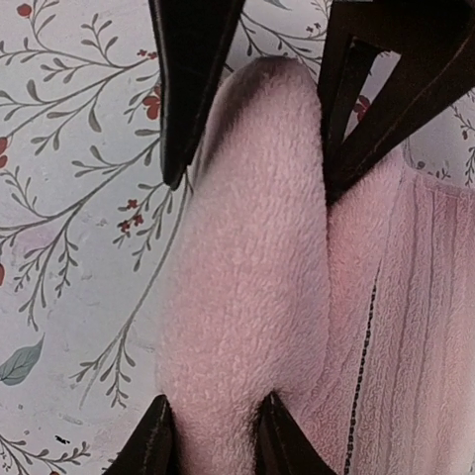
Relative to where the hand is now, is the pink towel @ <272, 306> left or right?

right

Checking: how far is the pink towel @ <272, 306> from my camera right now? In mm, please. Leave out the unit.

79

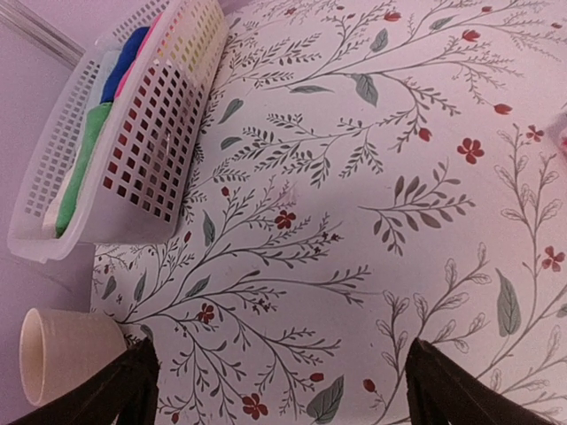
Relative to where the hand is now, is the blue towel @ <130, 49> left or right?

left

Checking: how far is the blue towel from my camera right now? In mm, please. Leave out the unit.

317

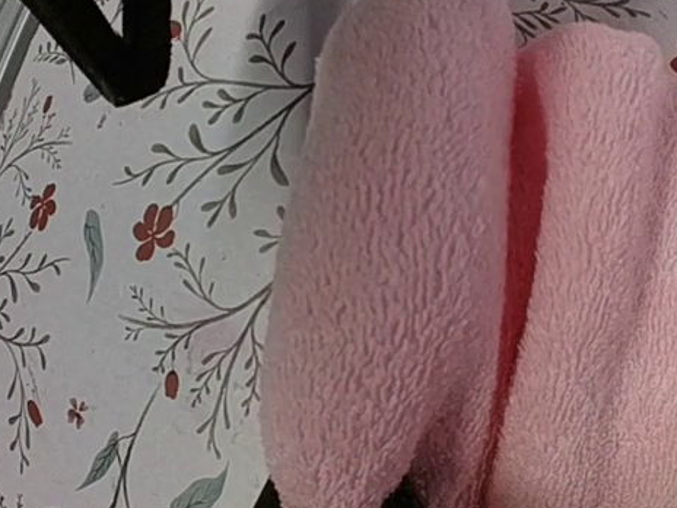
Relative to where the hand is now, is the pink towel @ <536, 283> left or right?

right

Checking: how far is the pink towel from my camera right now? In mm, please. Leave out the unit.

92

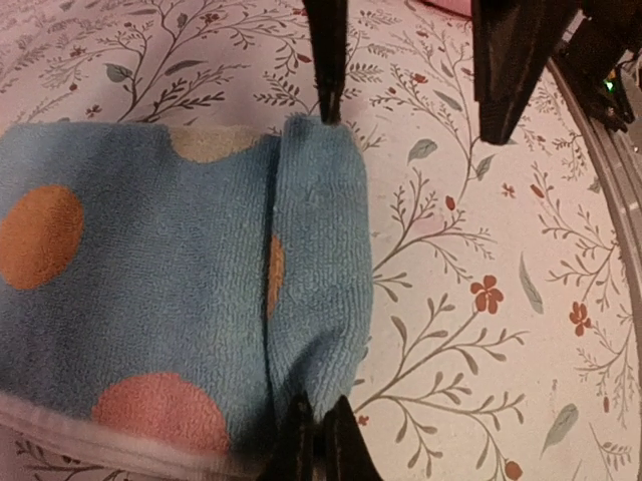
Relative to where the hand is now, is the towel @ <186, 268> left or right?

left

Checking: how far is the towel @ <186, 268> from my camera right now? In mm, please. Leave out the unit.

108

